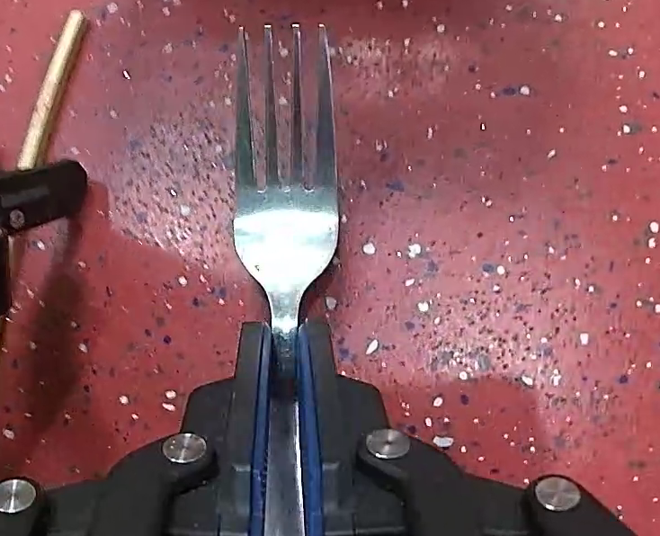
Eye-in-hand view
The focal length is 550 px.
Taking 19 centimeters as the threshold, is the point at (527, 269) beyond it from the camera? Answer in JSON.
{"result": false}
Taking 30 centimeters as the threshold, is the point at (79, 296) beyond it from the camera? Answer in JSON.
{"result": false}
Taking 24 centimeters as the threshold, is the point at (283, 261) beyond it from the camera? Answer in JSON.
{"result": false}
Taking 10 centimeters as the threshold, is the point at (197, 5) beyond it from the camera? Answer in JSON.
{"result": true}
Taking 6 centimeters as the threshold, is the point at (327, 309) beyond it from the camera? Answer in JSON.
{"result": true}
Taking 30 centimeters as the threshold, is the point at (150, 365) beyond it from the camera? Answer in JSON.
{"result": false}
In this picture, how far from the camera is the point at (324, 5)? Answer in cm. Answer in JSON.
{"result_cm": 17.3}
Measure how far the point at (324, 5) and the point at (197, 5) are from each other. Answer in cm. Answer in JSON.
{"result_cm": 5.0}
